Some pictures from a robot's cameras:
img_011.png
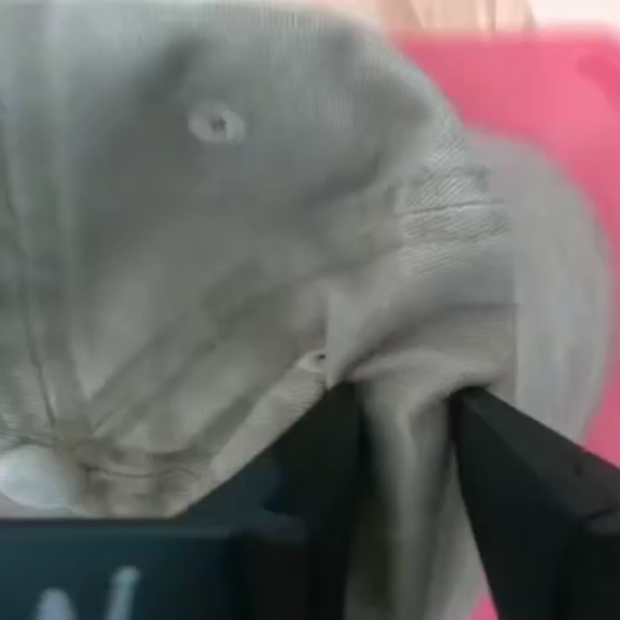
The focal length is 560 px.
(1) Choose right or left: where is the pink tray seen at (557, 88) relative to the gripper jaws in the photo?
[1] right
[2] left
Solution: 1
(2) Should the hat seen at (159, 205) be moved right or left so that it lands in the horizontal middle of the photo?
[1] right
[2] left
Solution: 1
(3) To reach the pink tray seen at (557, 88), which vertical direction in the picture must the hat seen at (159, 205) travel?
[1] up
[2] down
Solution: 1
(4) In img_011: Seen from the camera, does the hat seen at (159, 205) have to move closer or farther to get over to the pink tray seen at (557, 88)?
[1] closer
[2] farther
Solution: 2
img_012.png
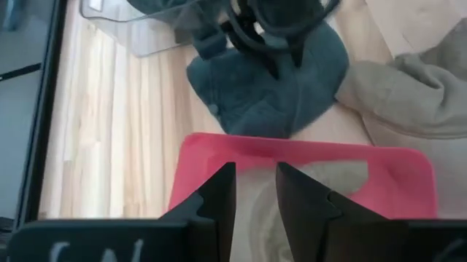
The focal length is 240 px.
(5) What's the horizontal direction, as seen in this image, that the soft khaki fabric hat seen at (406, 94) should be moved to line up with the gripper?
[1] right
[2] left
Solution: 2
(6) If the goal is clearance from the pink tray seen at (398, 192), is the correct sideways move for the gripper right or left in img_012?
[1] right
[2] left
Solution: 2
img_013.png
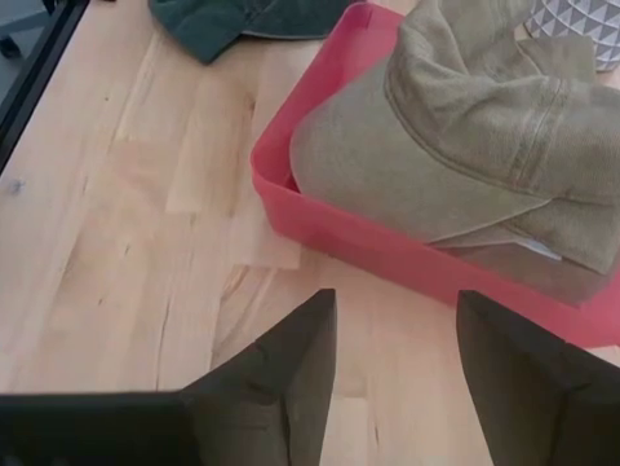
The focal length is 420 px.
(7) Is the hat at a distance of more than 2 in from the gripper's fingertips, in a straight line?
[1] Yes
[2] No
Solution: 1
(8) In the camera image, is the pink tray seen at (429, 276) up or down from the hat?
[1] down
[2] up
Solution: 1
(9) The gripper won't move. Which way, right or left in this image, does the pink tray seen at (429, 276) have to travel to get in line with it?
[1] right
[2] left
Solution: 2
